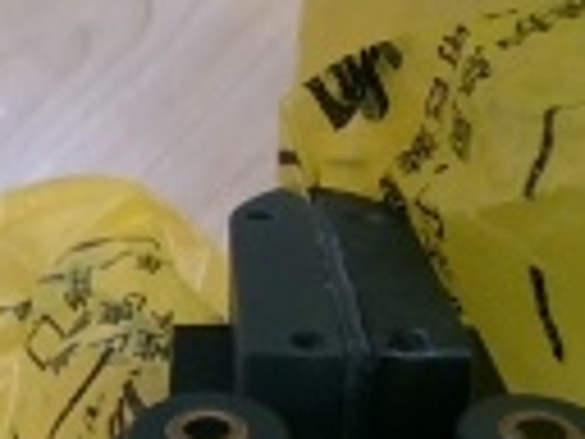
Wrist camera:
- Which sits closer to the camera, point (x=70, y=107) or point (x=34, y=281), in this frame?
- point (x=34, y=281)
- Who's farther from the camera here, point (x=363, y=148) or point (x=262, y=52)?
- point (x=262, y=52)
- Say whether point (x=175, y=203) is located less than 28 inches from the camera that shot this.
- yes
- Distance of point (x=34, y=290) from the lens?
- about 7.3 inches
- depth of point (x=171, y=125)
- about 12.2 inches
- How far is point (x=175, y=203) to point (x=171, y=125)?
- about 1.1 inches
